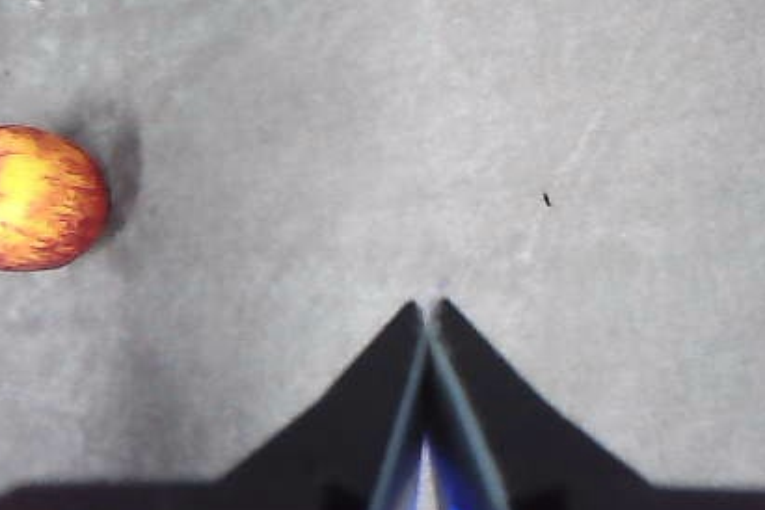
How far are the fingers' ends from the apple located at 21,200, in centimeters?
Approximately 32.2 cm.
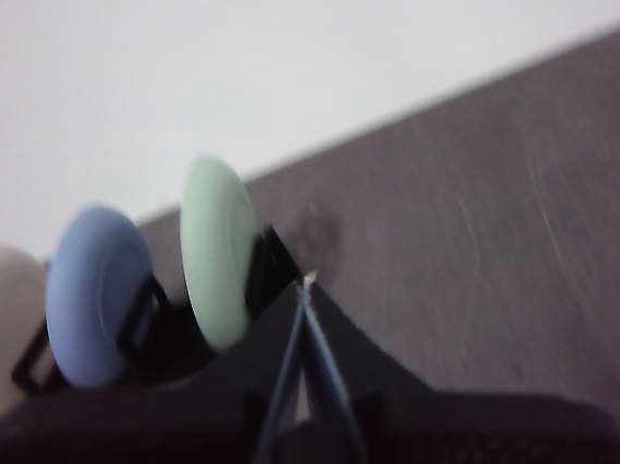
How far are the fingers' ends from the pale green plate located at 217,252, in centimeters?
Approximately 28.7 cm.
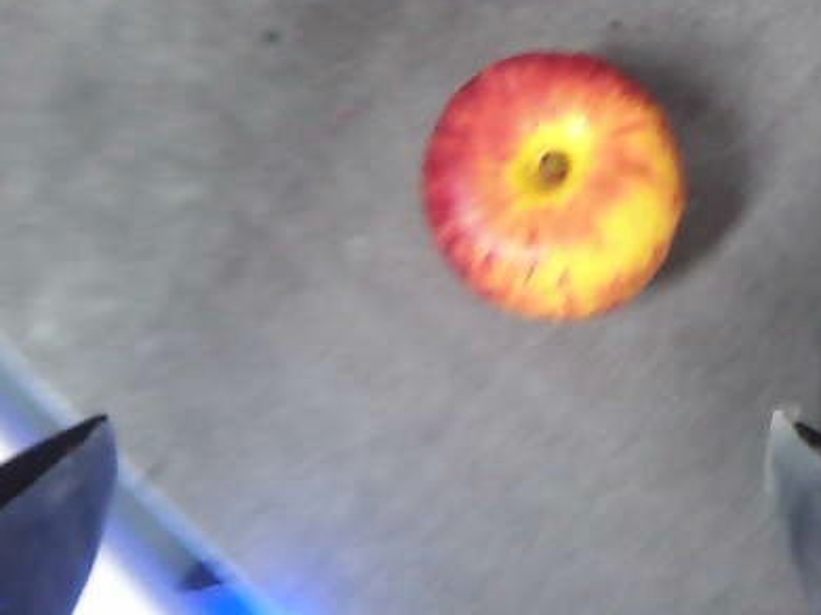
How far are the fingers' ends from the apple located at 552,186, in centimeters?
Approximately 11.9 cm.
